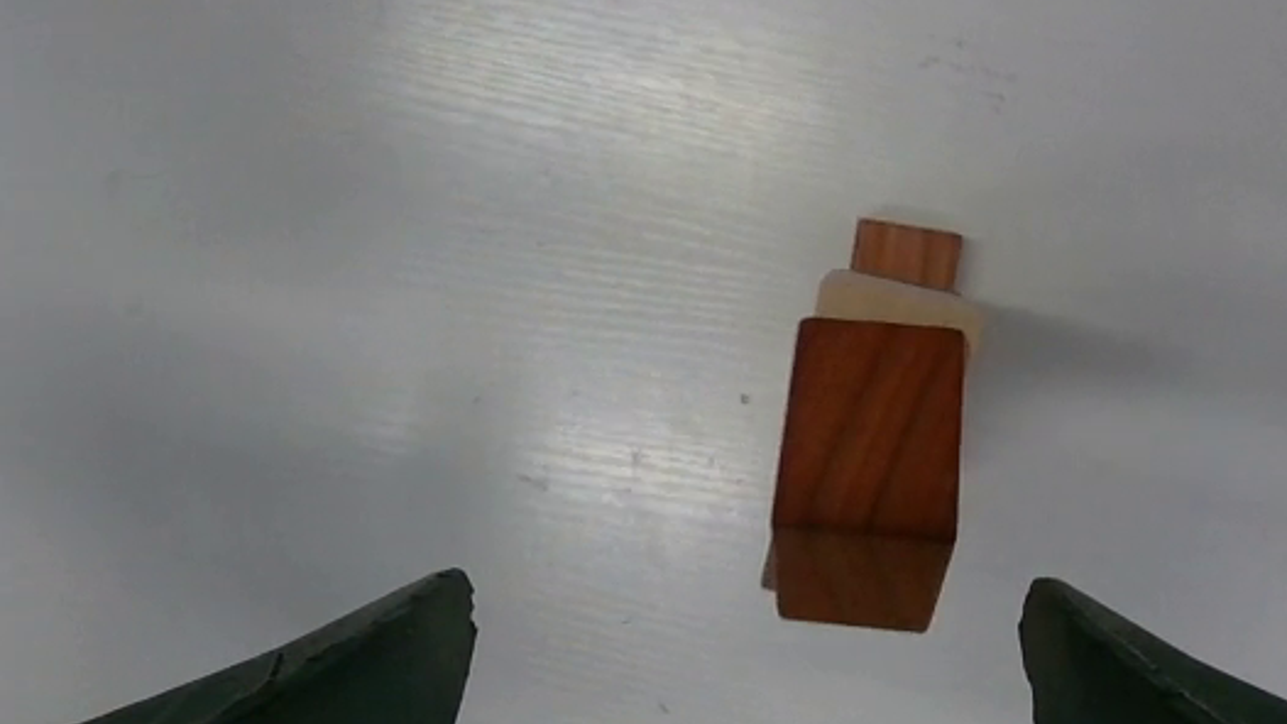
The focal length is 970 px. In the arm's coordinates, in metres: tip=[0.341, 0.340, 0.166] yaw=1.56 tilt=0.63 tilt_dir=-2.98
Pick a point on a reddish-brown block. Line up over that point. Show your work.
Reddish-brown block: at (891, 250)
Going straight down, the gripper lands at: (771, 540)
Gap right in the image ≈ 0.017 m
Gap up in the image ≈ 0.049 m
Image right, in the arm's axes = (cos(yaw), sin(yaw)) = (cos(1.56), sin(1.56)) = (0.011, 1.000)
Image up, in the arm's axes = (-sin(yaw), cos(yaw)) = (-1.000, 0.011)
Move = gap right * image right + gap up * image up = 0.017 * (0.011, 1.000) + 0.049 * (-1.000, 0.011) = (-0.049, 0.018) m
Target = tip + move = (0.341, 0.340) + (-0.049, 0.018) = (0.292, 0.358) m
Distance to move = sqrt((-0.049)^2 + 0.018^2) = 0.052 m
Already lined up (within 0.02 m)? 0.052 >= 0.02, so no
